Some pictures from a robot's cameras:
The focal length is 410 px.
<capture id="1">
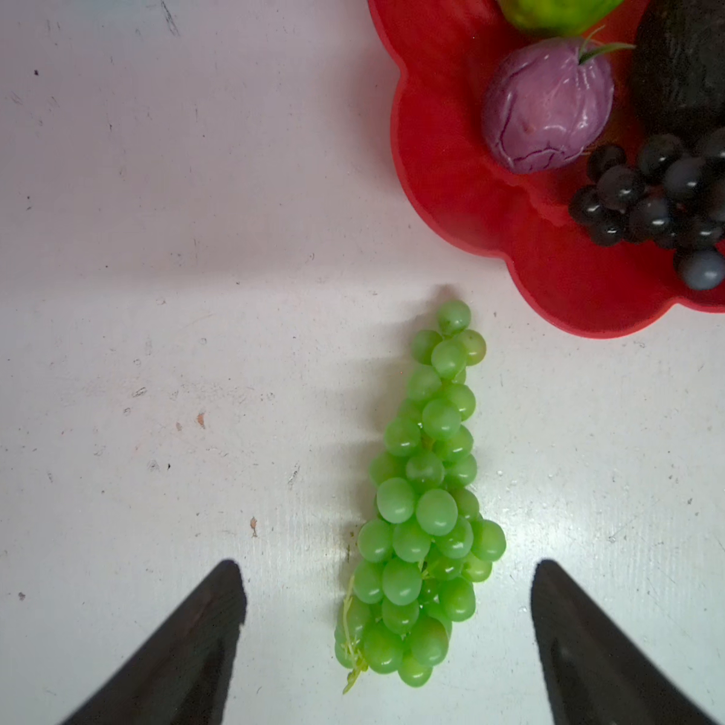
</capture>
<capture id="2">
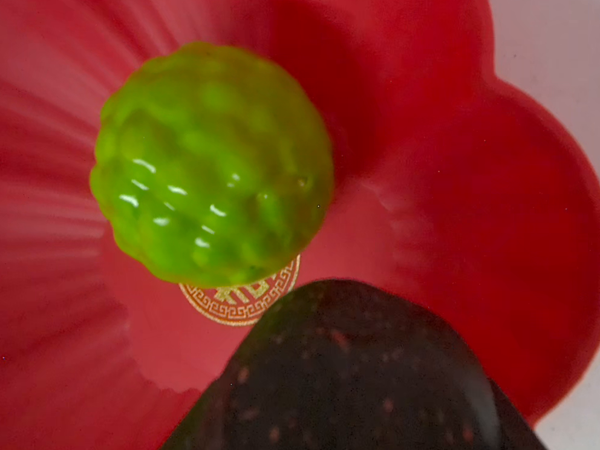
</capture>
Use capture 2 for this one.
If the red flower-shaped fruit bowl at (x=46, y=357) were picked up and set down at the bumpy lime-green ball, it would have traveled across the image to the right.
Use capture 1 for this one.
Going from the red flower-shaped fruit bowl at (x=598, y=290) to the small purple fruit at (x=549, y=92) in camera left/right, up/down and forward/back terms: 4 cm left, 8 cm up and 3 cm back.
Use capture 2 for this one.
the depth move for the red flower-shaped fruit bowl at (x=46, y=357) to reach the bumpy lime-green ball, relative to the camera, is closer
